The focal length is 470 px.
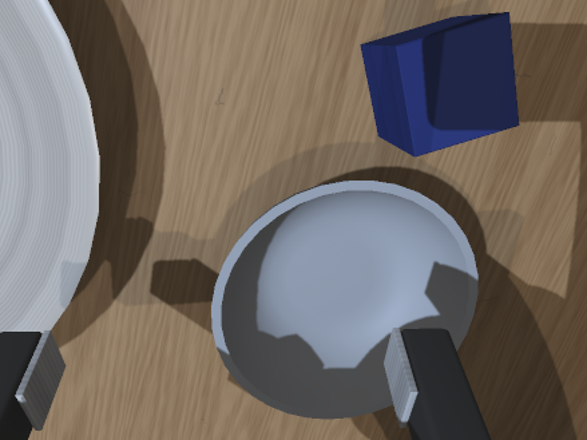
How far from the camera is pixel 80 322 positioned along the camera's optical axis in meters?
0.166

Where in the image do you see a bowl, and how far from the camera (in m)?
[338,294], 0.175 m

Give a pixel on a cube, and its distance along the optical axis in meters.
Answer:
(443, 82), 0.125 meters

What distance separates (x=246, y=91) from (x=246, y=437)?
0.460 feet

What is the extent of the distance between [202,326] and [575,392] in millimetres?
167

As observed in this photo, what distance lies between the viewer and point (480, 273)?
0.614 ft

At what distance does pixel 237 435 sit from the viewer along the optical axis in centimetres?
19.6

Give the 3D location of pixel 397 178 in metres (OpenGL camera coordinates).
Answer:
(0.036, 0.015, -0.167)

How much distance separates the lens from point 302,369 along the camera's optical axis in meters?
0.173

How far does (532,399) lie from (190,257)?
0.163 meters

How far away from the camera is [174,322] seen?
0.172m

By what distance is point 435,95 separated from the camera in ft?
0.414

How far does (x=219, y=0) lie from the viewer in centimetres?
13.5

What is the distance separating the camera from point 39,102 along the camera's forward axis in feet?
0.400

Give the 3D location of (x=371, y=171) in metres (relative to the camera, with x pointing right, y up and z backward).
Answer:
(0.026, 0.017, -0.164)
